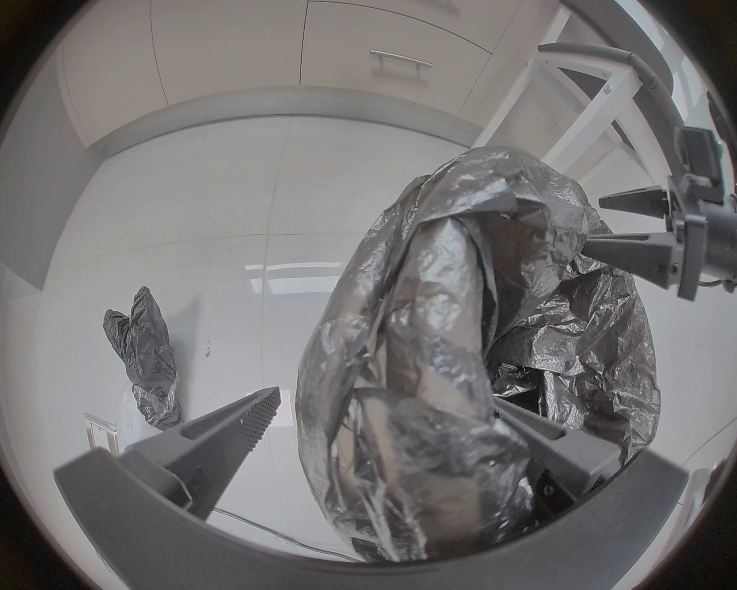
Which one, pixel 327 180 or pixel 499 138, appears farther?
pixel 499 138

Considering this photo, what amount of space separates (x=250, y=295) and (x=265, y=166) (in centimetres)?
29.4

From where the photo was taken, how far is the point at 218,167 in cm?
32.7

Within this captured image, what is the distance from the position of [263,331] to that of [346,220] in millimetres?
231

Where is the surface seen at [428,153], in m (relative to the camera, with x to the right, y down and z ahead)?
(0.180, -0.423, 0.498)

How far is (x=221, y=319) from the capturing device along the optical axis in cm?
24.0

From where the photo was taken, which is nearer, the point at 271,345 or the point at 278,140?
the point at 271,345

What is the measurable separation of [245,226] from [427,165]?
18.70 inches

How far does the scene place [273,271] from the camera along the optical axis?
281 millimetres

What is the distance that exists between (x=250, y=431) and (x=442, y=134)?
0.838 meters

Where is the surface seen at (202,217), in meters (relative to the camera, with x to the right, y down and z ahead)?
(-0.299, -0.141, 0.282)

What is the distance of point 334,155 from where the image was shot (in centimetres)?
40.3

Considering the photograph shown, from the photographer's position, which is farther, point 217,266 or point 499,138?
point 499,138

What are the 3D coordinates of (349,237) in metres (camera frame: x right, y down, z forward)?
(-0.030, -0.099, 0.332)

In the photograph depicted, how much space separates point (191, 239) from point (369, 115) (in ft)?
1.940

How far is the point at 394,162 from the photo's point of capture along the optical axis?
0.439 metres

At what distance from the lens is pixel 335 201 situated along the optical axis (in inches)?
13.90

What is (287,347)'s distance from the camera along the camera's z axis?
250 mm

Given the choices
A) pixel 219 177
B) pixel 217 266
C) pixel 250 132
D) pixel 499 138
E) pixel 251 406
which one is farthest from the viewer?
pixel 499 138

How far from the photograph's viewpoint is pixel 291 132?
1.341 ft

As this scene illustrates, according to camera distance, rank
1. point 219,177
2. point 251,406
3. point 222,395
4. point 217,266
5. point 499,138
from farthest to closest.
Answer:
point 499,138, point 219,177, point 217,266, point 222,395, point 251,406

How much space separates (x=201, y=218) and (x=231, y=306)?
192 millimetres

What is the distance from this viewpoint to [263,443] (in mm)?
205
